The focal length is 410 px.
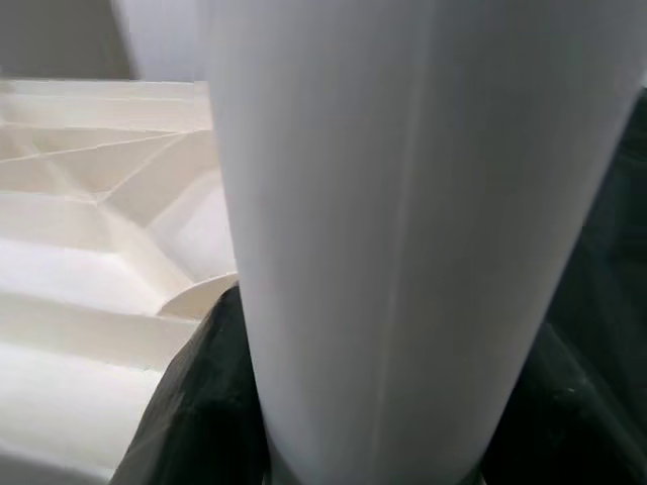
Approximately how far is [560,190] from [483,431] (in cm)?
3.5

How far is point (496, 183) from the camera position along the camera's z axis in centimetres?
4.6

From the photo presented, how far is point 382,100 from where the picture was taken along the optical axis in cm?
4.3

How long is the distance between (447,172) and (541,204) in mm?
13

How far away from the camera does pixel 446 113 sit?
0.04 metres

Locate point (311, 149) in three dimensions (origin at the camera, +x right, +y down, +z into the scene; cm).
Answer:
(-0.1, -1.0, 4.7)

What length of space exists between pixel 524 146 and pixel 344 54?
2.2 centimetres

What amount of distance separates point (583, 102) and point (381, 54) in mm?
23

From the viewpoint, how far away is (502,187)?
0.153ft

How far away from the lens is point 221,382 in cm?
5.7

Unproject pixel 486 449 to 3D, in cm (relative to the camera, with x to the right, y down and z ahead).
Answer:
(2.5, 3.2, 6.2)

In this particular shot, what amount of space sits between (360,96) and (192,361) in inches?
1.71

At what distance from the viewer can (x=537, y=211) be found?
0.162 ft

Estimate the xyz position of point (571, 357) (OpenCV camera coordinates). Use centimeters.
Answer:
(3.6, 1.7, 6.0)

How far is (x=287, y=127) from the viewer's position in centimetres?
4.7

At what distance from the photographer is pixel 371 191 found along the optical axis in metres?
0.05

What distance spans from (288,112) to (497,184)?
0.082ft

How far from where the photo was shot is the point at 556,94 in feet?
0.14
